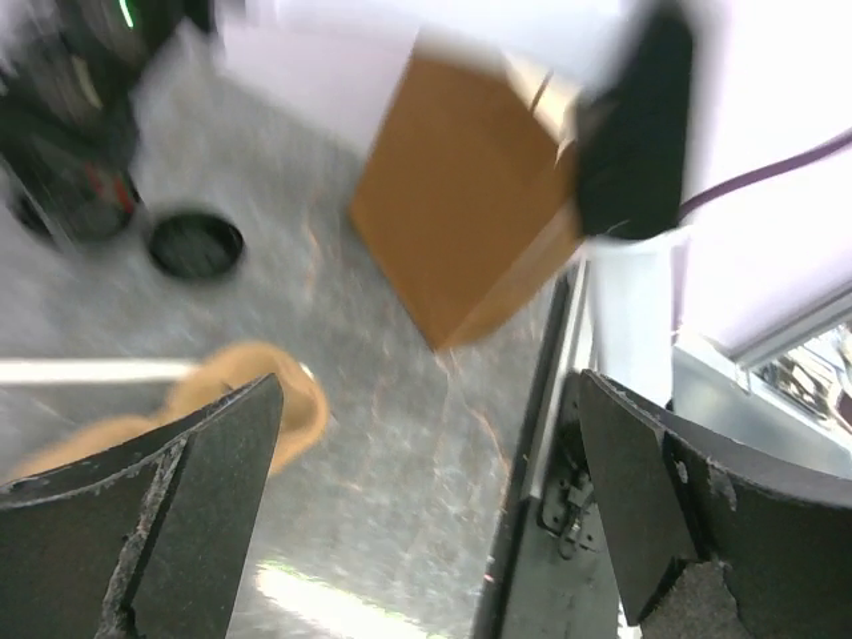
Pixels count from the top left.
Is the brown paper bag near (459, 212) within a radius of 200 mm around the gripper fingertips? (Y/N) N
